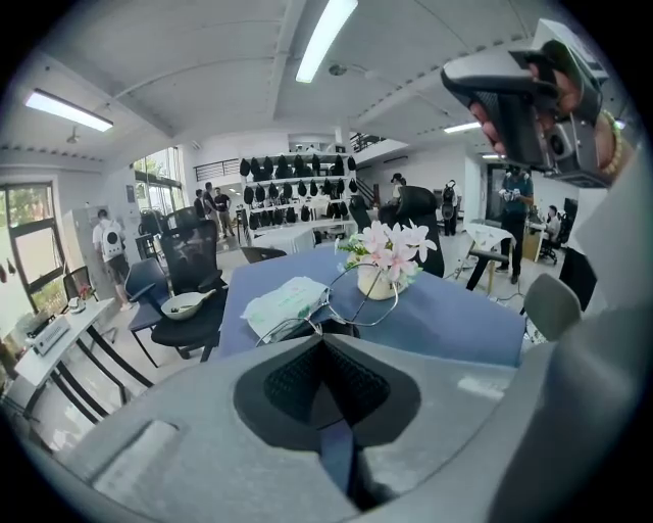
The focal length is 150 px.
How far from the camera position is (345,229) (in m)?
3.427

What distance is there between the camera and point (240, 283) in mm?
518

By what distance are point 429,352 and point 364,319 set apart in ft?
0.470

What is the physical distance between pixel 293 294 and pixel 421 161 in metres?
6.479

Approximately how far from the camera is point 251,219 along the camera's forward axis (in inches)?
90.52

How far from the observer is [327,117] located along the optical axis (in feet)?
8.552

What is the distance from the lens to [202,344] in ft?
2.470

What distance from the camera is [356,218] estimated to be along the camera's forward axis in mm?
1871

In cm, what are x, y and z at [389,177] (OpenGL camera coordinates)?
(271.4, 339.0, -566.8)

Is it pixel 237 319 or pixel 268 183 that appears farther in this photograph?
pixel 268 183

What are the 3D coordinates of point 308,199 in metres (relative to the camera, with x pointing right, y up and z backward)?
(-0.270, 1.071, -2.670)

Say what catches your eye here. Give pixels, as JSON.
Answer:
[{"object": "glasses", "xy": [329, 303]}]

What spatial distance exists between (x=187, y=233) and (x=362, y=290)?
4.227 feet

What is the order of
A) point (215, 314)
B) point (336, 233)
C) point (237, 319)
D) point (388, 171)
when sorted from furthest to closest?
1. point (388, 171)
2. point (336, 233)
3. point (215, 314)
4. point (237, 319)

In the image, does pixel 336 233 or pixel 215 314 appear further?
pixel 336 233

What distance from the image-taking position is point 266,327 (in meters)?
0.278

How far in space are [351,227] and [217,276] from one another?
9.512ft

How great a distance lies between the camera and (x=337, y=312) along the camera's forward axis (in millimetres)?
348
